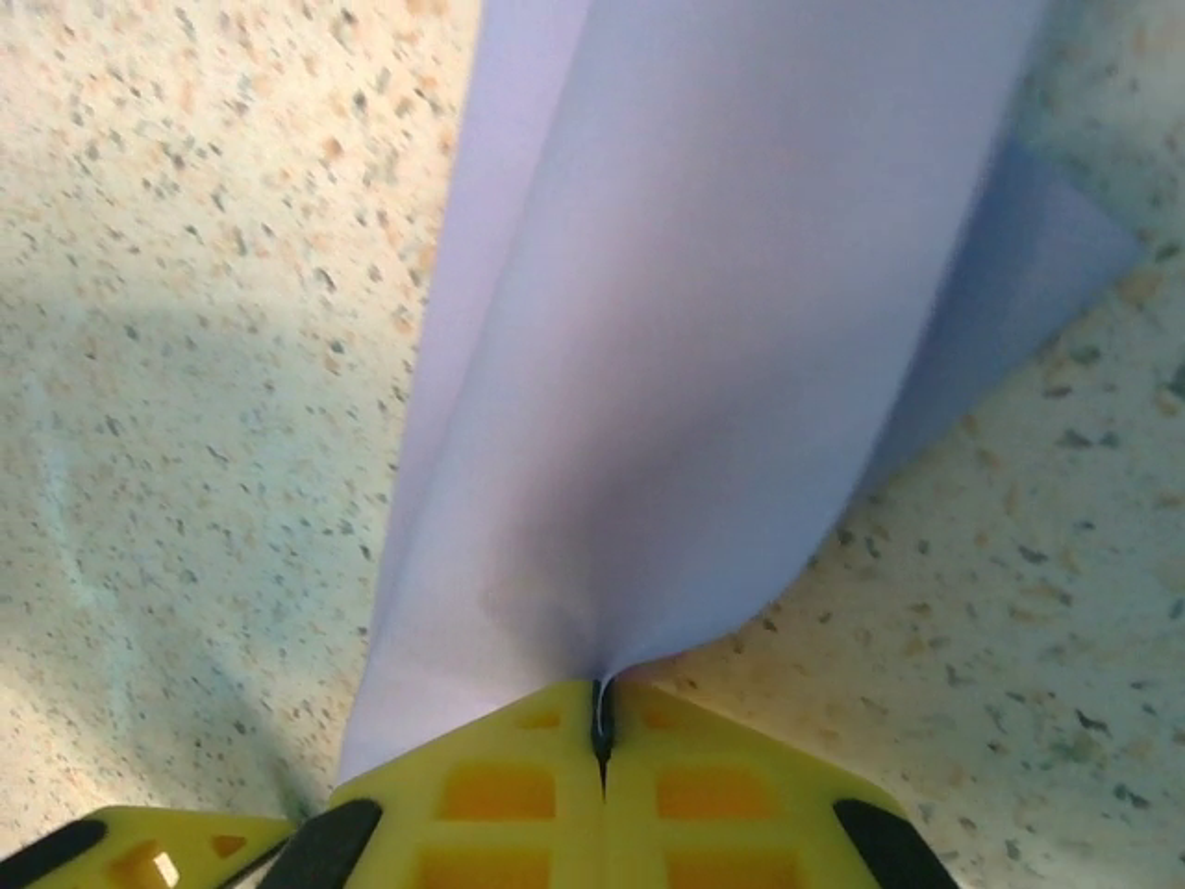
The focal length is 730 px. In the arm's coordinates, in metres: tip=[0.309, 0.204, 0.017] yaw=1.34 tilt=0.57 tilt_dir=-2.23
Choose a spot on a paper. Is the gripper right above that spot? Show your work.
Paper: pixel (717, 204)
Where the gripper would land: (641, 685)
Offset right in the picture ≈ 0.013 m
Offset up in the picture ≈ 0.062 m
Picture right, in the arm's axes = (cos(yaw), sin(yaw)) = (cos(1.34), sin(1.34)) = (0.229, 0.973)
Picture up, in the arm's axes = (-sin(yaw), cos(yaw)) = (-0.973, 0.229)
Move = offset right · picture right + offset up · picture up = 0.013 · (0.229, 0.973) + 0.062 · (-0.973, 0.229) = (-0.057, 0.027) m
Goal = tip + move = (0.309, 0.204) + (-0.057, 0.027) = (0.252, 0.231) m
Length of the move = √((-0.057)² + 0.027²) = 0.063 m
Lined up (within 0.02 m)? 0.063 ≥ 0.02, so no
